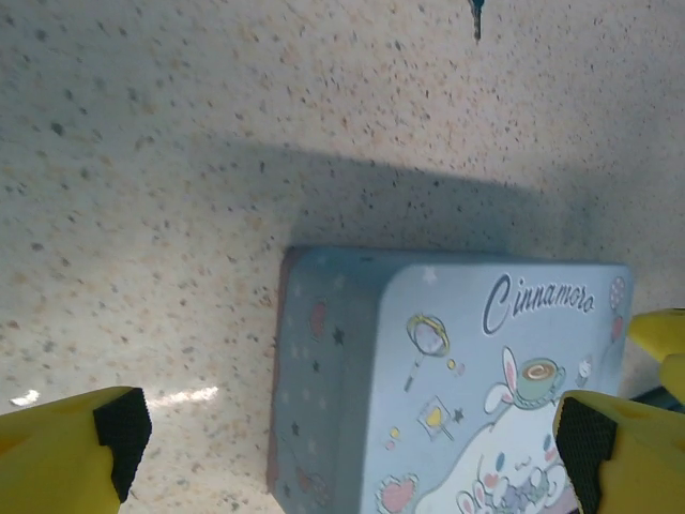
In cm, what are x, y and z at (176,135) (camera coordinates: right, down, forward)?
(-6.3, -4.6, 15.8)

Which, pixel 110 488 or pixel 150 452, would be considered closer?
pixel 110 488

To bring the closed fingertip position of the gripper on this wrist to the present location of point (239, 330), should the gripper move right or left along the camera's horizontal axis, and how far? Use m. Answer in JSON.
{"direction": "left", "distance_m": 0.046}

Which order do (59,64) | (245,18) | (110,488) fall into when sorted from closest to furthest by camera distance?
(110,488), (59,64), (245,18)

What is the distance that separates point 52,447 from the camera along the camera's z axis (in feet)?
0.217

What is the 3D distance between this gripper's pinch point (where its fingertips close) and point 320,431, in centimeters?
6.9

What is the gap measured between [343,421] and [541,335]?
3.64 inches

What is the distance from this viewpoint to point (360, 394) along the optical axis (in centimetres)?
13.3

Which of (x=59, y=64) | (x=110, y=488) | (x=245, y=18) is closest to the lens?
(x=110, y=488)

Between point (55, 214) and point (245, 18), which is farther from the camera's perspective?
point (245, 18)

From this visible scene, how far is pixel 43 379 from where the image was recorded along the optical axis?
0.144 meters

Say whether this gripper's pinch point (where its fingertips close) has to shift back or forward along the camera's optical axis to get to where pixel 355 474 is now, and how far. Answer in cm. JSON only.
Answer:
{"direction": "forward", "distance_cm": 4.1}

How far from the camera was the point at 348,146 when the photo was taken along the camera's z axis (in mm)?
200

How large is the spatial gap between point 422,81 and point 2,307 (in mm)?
207

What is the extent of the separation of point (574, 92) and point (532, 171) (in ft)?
0.243

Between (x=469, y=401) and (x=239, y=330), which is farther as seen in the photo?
(x=239, y=330)

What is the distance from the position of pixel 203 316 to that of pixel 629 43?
38.6 centimetres

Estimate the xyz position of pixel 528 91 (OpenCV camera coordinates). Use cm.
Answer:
(12.1, -10.8, 27.0)

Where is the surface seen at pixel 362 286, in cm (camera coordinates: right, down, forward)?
(0.6, 1.0, 13.6)

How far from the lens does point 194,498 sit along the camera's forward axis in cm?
17.9

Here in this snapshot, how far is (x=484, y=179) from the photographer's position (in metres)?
0.257

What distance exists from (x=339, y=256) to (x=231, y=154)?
0.061 meters

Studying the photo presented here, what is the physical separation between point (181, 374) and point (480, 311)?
4.75 inches

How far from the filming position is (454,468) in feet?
0.506

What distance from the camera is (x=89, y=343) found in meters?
0.150

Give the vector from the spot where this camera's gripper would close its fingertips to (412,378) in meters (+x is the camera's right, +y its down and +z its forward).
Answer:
(0.022, 0.005, 0.042)

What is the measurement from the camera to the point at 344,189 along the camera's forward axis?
0.202 m
